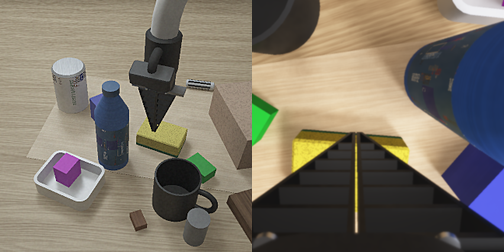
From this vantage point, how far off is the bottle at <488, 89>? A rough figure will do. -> about 9 centimetres
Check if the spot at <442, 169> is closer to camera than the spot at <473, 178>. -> no
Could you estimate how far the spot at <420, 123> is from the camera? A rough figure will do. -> about 23 centimetres
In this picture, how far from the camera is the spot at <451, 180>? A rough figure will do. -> about 23 centimetres
